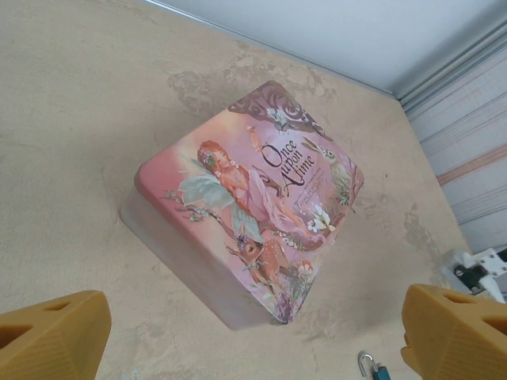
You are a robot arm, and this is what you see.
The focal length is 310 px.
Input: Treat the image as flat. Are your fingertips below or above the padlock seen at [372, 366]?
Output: above
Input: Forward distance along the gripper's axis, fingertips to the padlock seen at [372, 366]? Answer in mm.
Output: 180 mm
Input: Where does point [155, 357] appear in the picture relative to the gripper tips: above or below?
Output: below
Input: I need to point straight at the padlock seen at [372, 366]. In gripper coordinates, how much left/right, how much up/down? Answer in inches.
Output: 6.0 in to the right, 11.9 in down
